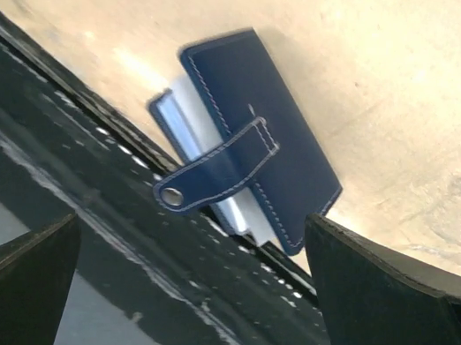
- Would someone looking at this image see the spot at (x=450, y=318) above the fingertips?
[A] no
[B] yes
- A
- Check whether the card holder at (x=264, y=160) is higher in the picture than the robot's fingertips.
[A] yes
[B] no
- A
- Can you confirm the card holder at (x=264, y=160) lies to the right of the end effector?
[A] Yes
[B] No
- A
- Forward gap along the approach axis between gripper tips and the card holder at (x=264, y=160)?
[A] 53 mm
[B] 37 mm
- B
